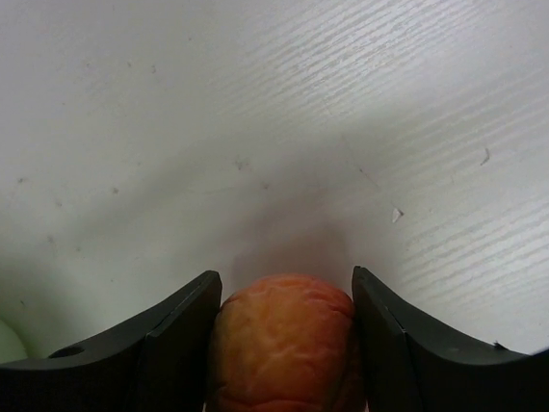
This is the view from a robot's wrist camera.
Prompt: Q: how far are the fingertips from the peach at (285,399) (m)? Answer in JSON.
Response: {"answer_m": 0.058}

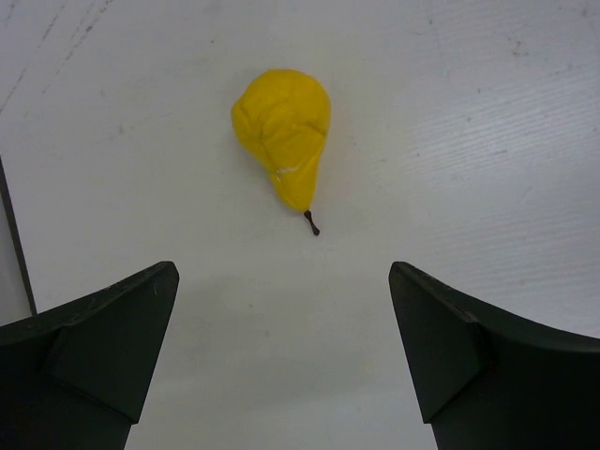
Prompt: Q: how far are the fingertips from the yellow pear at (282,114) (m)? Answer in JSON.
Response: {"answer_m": 0.108}

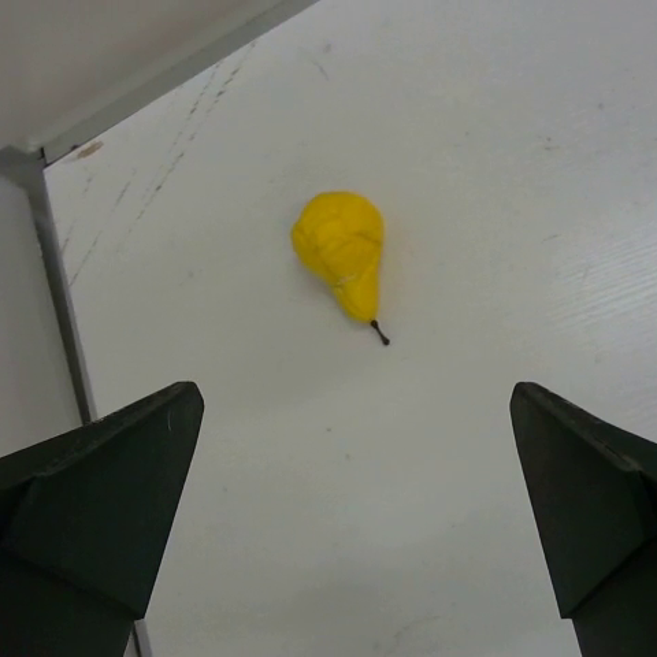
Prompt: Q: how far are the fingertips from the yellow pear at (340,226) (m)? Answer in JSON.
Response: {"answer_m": 0.224}

